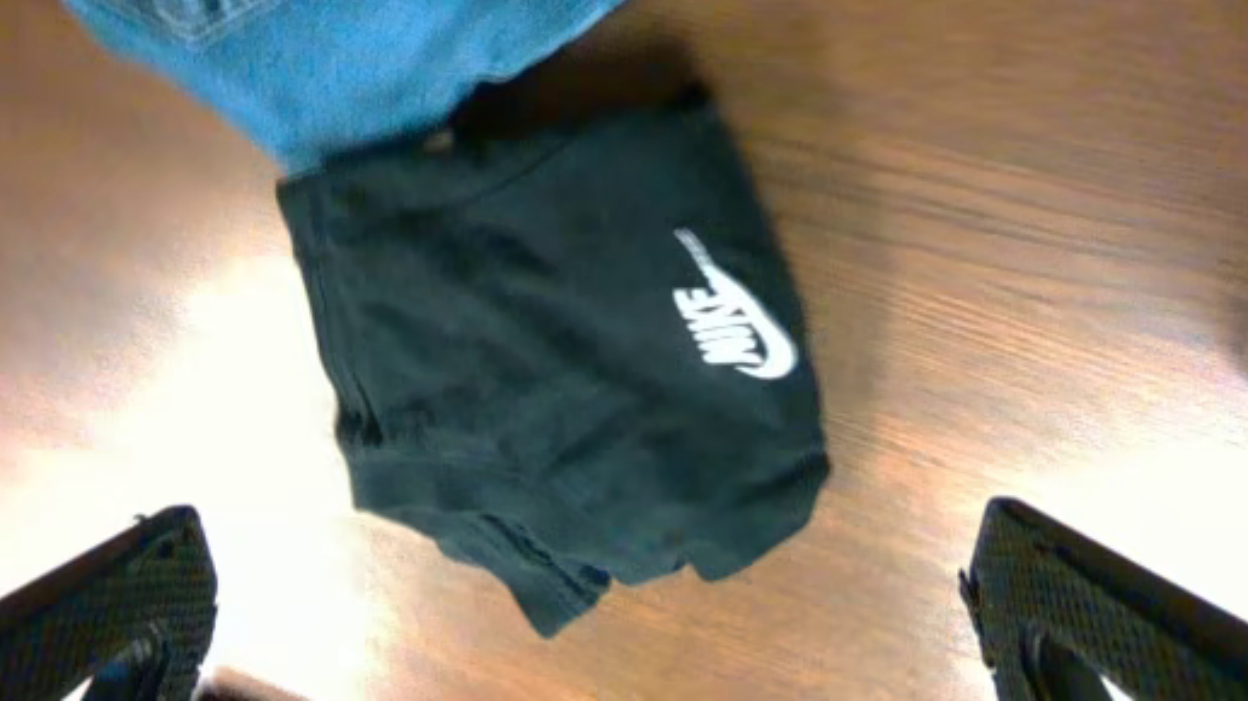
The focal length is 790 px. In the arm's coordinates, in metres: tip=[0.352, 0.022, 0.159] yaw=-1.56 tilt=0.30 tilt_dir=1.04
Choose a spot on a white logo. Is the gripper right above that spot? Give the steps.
White logo: at (738, 337)
Spot straight below the gripper: (718, 256)
Gap right in the image ≈ 0.007 m
Gap up in the image ≈ -0.023 m
Image right, in the arm's axes = (cos(yaw), sin(yaw)) = (cos(-1.56), sin(-1.56)) = (0.011, -1.000)
Image up, in the arm's axes = (-sin(yaw), cos(yaw)) = (1.000, 0.011)
Move = gap right × image right + gap up × image up = 0.007 × (0.011, -1.000) + (-0.023) × (1.000, 0.011) = (-0.023, -0.007) m
New position = tip + move = (0.352, 0.022) + (-0.023, -0.007) = (0.329, 0.015) m
Length of the move = √((-0.023)² + (-0.007)²) = 0.024 m
Lined up (within 0.02 m)? 0.024 ≥ 0.02, so no
